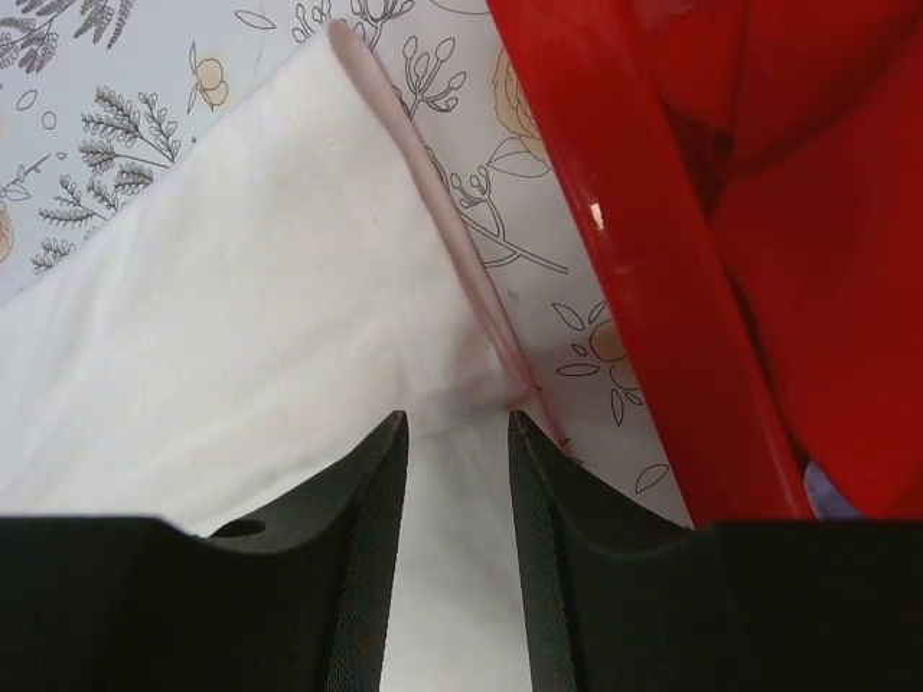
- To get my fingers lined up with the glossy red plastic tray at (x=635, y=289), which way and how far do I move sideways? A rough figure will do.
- 1 inch to the right
